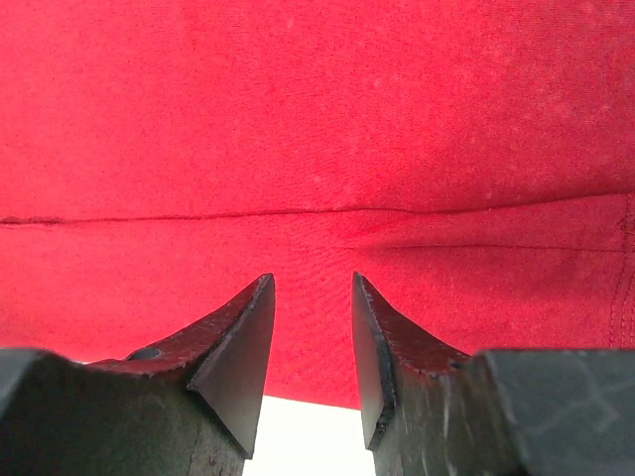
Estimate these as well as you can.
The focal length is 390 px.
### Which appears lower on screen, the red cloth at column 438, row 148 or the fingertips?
The fingertips

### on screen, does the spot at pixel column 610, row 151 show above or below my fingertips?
Above

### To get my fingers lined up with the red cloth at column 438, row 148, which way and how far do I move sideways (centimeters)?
5 to the right

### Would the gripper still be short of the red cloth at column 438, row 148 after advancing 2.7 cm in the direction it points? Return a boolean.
True

